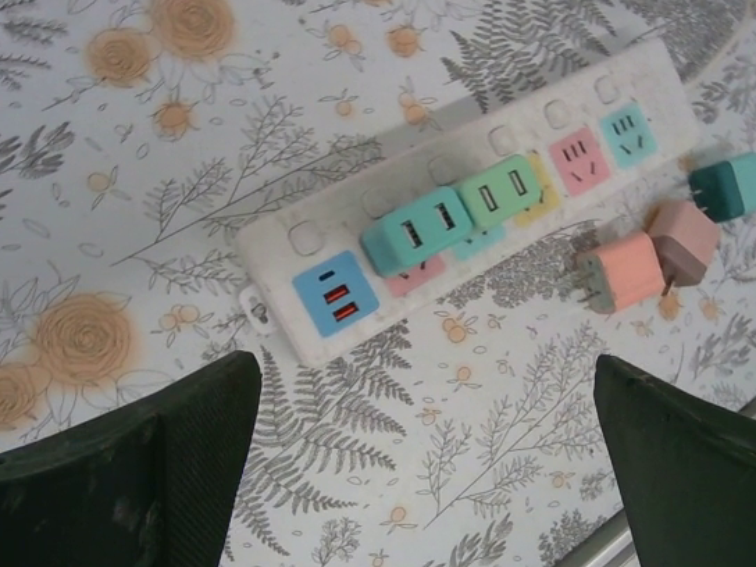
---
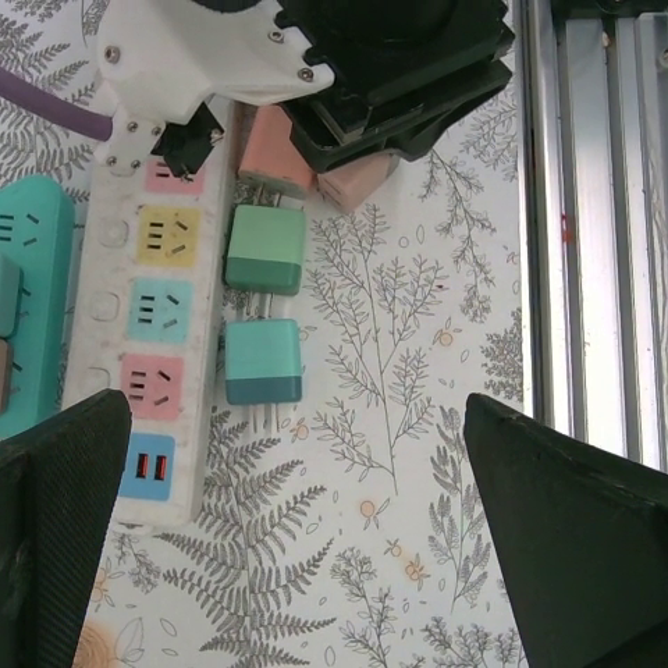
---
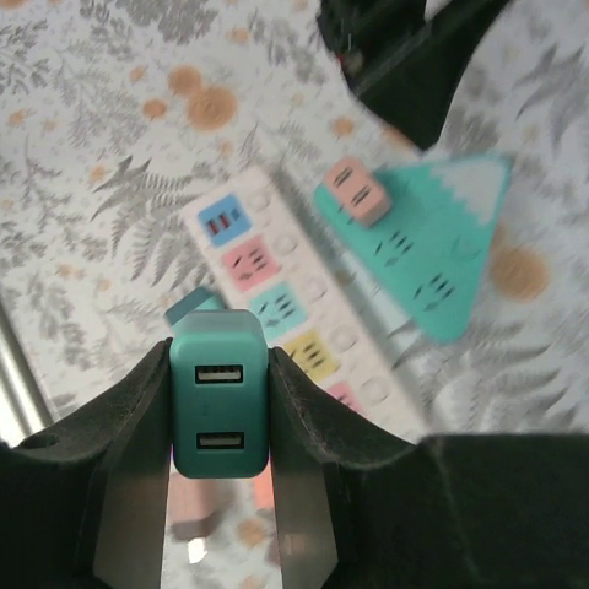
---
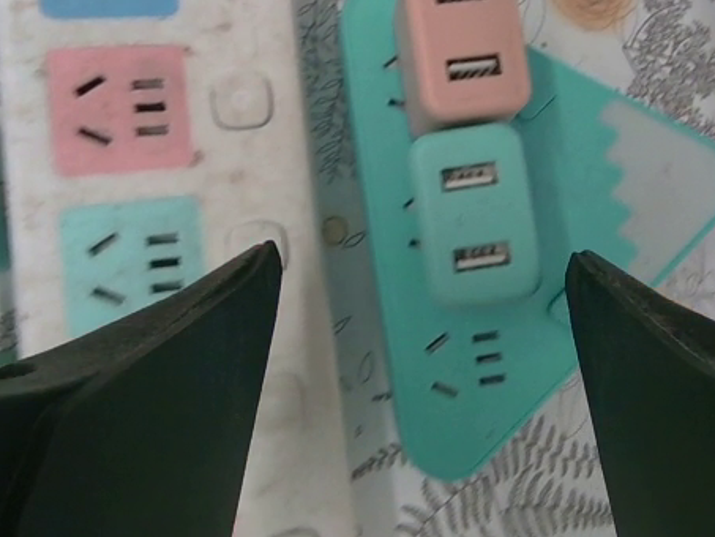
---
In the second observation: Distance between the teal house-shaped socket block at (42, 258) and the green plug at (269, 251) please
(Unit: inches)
It comes to 5.0 inches.

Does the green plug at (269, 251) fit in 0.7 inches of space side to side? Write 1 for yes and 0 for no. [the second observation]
0

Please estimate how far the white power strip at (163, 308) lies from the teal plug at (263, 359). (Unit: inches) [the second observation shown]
approx 2.4 inches

